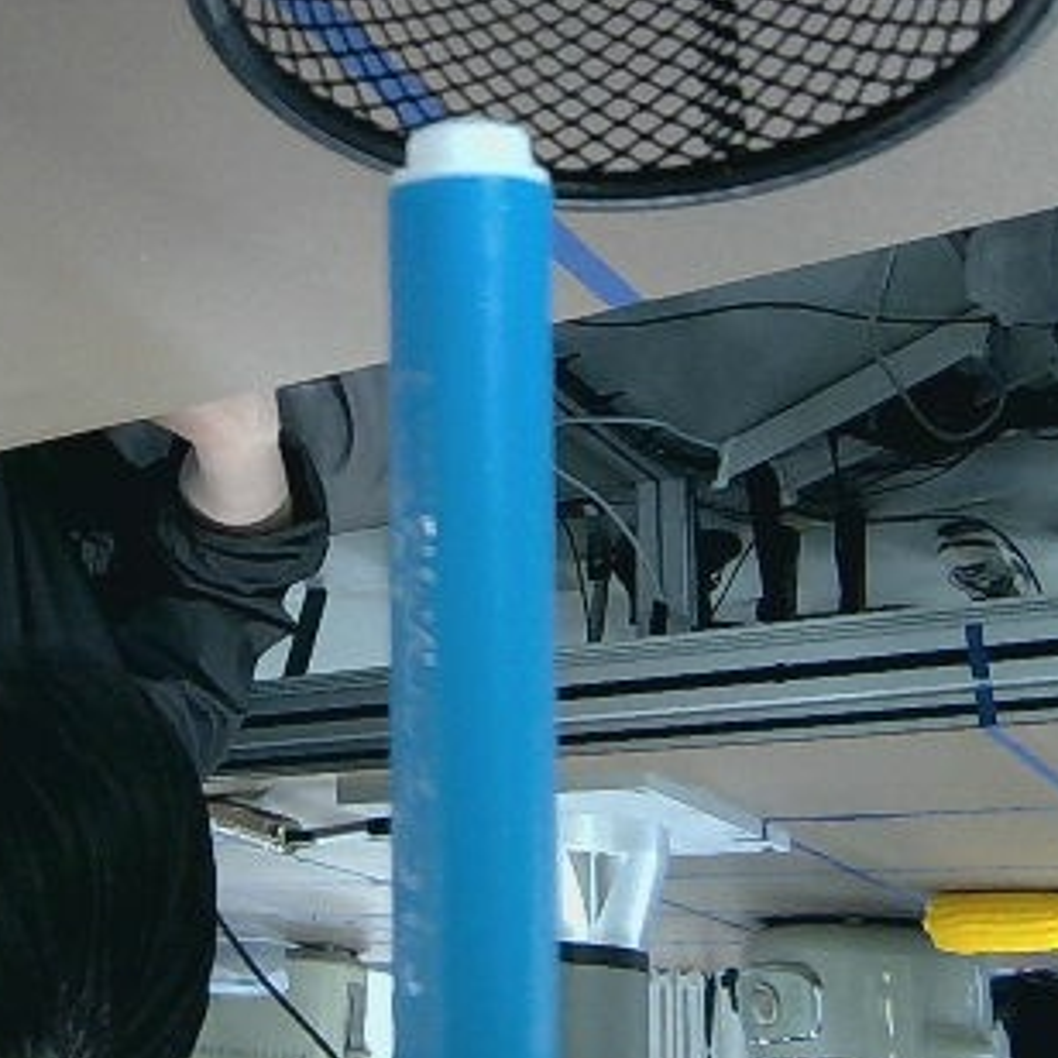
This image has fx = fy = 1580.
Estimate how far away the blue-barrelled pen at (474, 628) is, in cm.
12.7
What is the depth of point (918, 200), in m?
0.357
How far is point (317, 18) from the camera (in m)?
0.187
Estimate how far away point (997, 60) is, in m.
0.167
